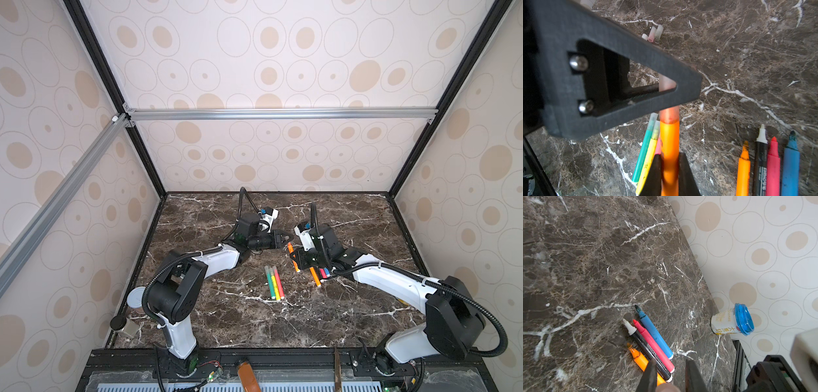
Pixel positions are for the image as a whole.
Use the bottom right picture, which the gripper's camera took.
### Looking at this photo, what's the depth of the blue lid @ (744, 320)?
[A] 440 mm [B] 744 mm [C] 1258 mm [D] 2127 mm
[A] 440 mm

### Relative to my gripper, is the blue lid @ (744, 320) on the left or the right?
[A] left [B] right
[B] right

